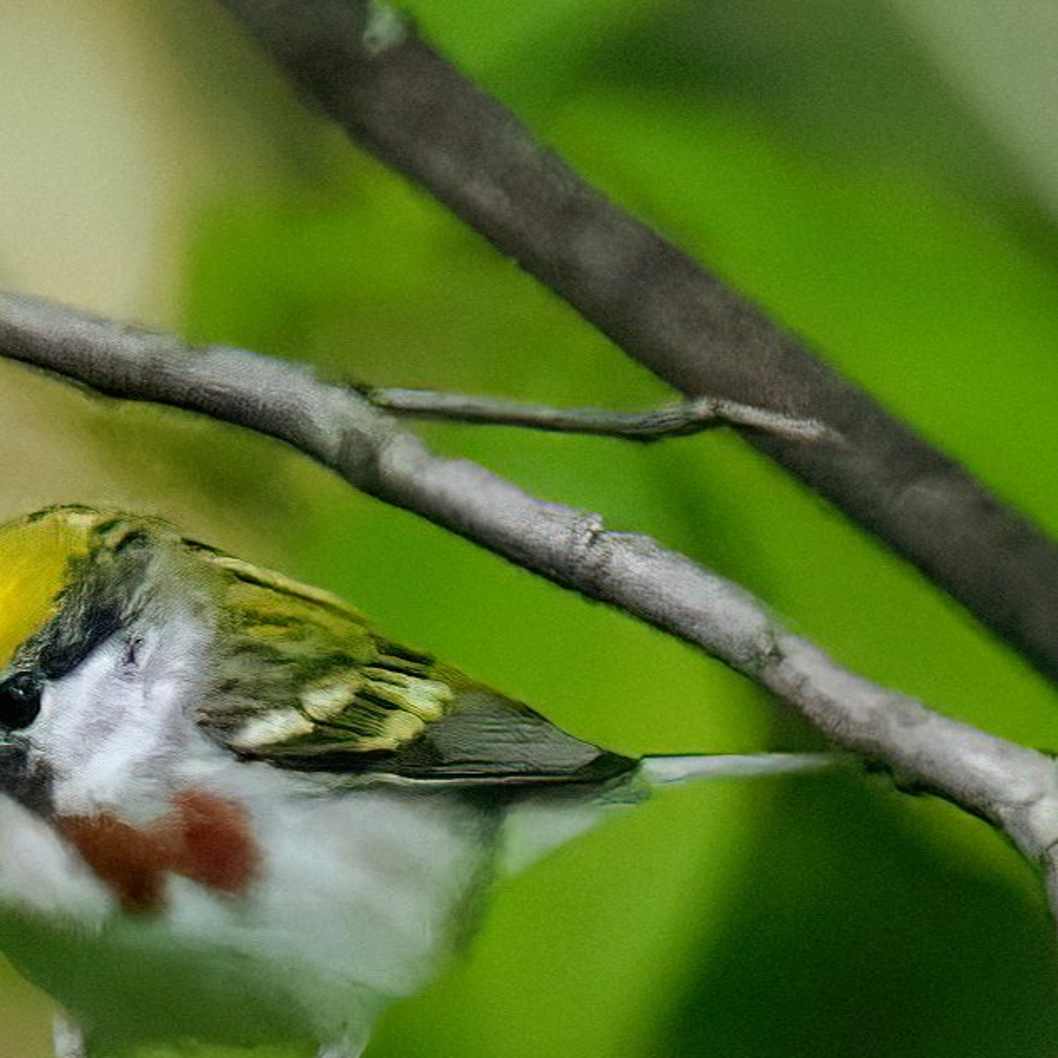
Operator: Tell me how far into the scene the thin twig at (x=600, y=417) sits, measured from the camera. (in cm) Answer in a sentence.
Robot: From the lens, the thin twig at (x=600, y=417) is about 26.7 cm away.
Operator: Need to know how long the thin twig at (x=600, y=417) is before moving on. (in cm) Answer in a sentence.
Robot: Measured along its longest side, the thin twig at (x=600, y=417) is about 5.0 cm.
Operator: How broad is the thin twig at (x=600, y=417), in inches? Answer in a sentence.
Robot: The thin twig at (x=600, y=417) is approximately 0.1 in in width.
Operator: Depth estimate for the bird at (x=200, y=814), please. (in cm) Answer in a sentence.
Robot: Looking through the camera, the bird at (x=200, y=814) is about 26.4 cm away.
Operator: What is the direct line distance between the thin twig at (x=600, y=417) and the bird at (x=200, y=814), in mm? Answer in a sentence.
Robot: In the real scene, the thin twig at (x=600, y=417) and the bird at (x=200, y=814) are separated by 59 mm, point to point.
